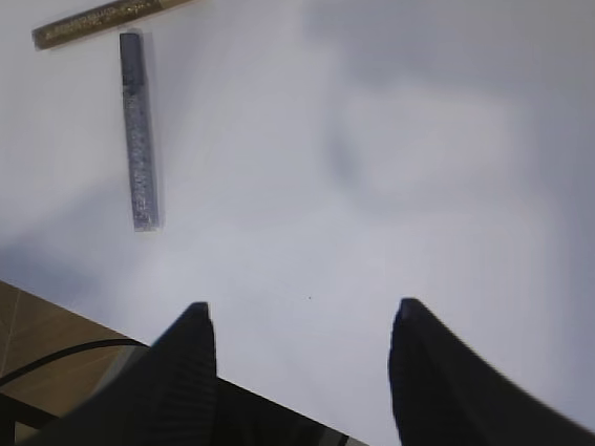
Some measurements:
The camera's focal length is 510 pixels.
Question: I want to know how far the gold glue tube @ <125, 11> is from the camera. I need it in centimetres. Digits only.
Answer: 33.0

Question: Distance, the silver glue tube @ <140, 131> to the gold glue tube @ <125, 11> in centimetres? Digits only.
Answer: 7.7

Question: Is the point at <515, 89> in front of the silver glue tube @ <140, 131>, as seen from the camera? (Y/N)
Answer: Y.

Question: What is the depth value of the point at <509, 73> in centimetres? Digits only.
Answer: 29.0

